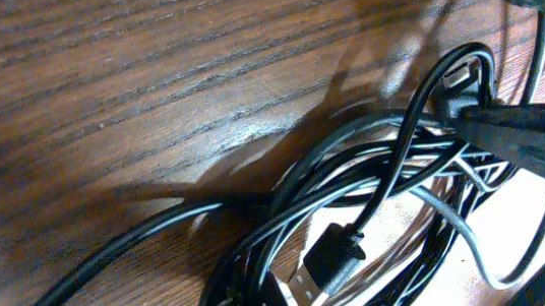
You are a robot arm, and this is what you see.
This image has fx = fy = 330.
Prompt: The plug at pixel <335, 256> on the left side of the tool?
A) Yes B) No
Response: B) No

